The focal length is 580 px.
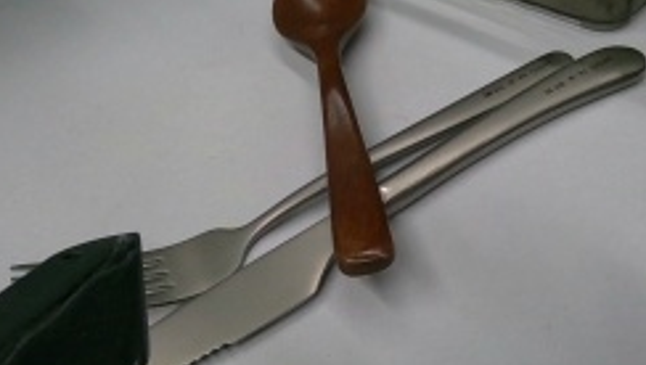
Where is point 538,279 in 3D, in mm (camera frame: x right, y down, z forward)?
(57, 26, 148)

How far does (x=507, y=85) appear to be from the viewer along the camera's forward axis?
0.652ft

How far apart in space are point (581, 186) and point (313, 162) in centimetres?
8.7

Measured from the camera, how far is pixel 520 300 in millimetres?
145

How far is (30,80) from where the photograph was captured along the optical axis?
0.292 metres

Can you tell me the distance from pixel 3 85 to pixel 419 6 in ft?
0.674

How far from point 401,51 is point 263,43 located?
6.6cm

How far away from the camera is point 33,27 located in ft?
1.098

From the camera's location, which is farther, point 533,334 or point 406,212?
point 406,212

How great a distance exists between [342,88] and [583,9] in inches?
3.75

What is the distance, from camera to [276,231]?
7.24 inches

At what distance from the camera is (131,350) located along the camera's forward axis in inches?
3.28

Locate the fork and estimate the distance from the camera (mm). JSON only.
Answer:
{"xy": [239, 239], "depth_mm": 183}

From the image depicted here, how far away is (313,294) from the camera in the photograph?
0.162 metres

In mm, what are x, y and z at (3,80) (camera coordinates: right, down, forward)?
(-158, -50, 298)

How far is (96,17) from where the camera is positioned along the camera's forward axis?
1.064 feet

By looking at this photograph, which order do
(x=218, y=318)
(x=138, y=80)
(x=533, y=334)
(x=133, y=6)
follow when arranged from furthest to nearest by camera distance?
1. (x=133, y=6)
2. (x=138, y=80)
3. (x=218, y=318)
4. (x=533, y=334)

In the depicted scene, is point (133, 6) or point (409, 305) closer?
point (409, 305)
